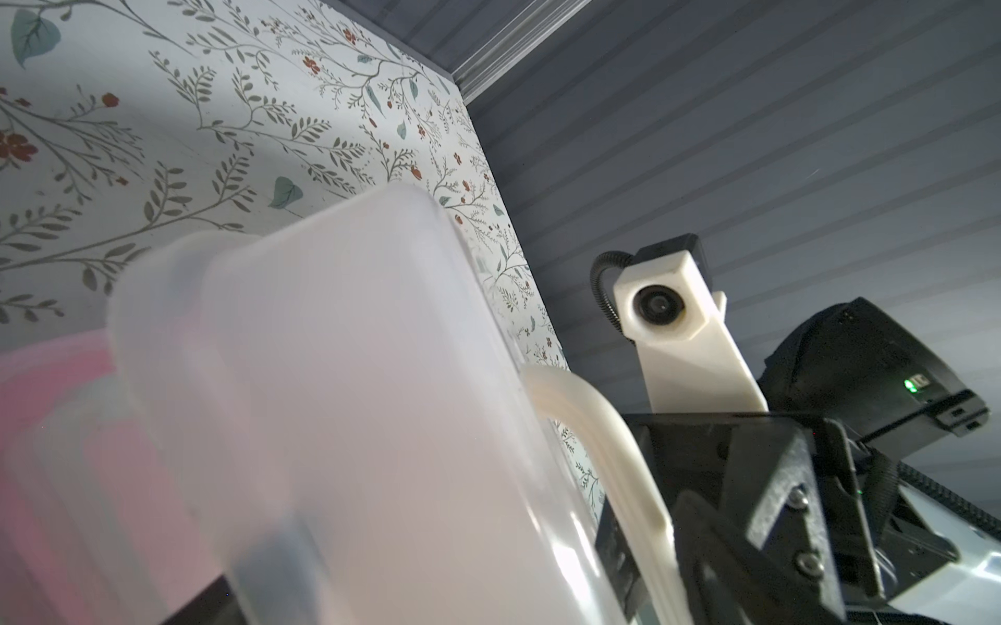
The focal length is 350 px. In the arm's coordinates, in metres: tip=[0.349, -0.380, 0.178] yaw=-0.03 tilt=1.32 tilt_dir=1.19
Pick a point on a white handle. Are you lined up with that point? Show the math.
White handle: at (568, 400)
Going straight down, the gripper lands at: (229, 562)
Offset right in the image: about 0.002 m
Offset up in the image: about 0.025 m
Image right, in the arm's axes = (cos(yaw), sin(yaw)) = (cos(-0.03), sin(-0.03)) = (1.000, -0.030)
Image up, in the arm's axes = (-sin(yaw), cos(yaw)) = (0.030, 1.000)
Move = offset right * image right + offset up * image up = 0.002 * (1.000, -0.030) + 0.025 * (0.030, 1.000) = (0.003, 0.025) m
Target = tip + move = (0.349, -0.380) + (0.003, 0.025) = (0.352, -0.355) m
Length of the move = sqrt(0.003^2 + 0.025^2) = 0.025 m
Lined up (within 0.02 m)? 0.025 >= 0.02, so no
